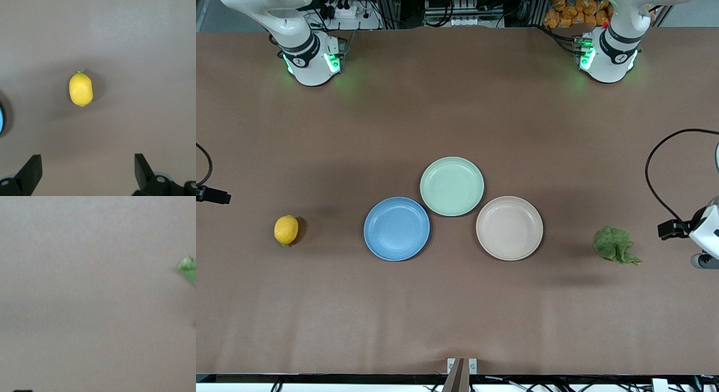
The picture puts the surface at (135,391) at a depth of 41.2cm.
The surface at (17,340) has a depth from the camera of 43.5cm.
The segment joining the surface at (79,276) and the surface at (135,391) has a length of 13.0cm.
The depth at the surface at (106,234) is 38.3cm.
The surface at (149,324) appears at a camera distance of 39.1cm.
